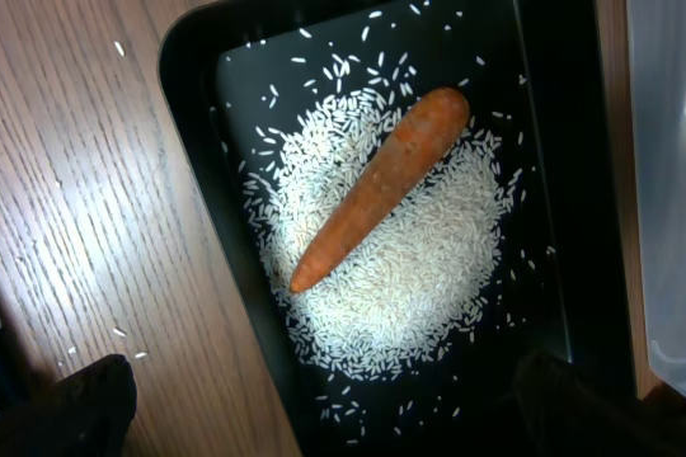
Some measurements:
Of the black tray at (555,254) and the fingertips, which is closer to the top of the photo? The black tray at (555,254) is nearer the top of the photo than the fingertips.
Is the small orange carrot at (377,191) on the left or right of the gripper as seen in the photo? I'd say right.
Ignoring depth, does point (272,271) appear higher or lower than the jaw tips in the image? Point (272,271) is higher in the image.
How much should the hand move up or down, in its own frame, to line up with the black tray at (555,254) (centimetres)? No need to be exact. Move the gripper 5 centimeters down.
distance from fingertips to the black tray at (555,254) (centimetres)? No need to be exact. It's 21 centimeters.
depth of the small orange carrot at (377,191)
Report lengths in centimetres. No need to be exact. Its depth is about 20 centimeters.
